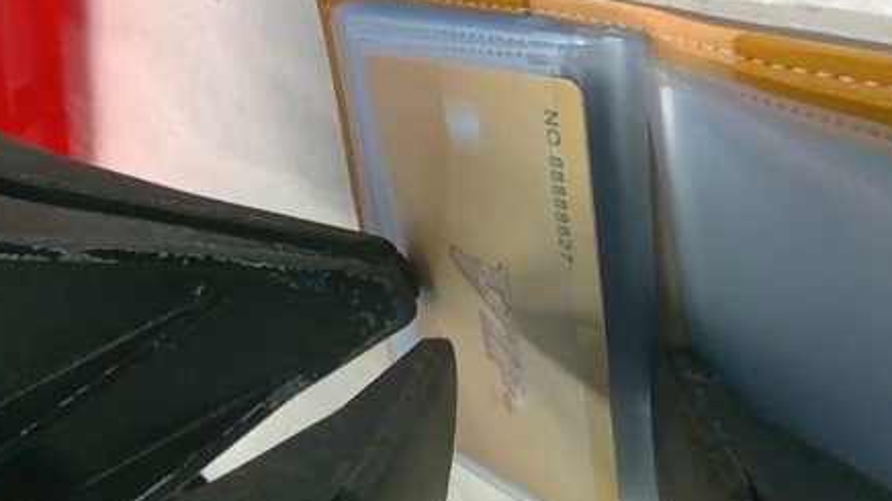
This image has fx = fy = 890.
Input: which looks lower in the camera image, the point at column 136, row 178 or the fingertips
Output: The fingertips
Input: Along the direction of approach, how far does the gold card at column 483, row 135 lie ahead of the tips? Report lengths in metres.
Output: Approx. 0.027 m
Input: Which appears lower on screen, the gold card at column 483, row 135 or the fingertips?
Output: The fingertips
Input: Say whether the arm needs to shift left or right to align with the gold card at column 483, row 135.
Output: Left
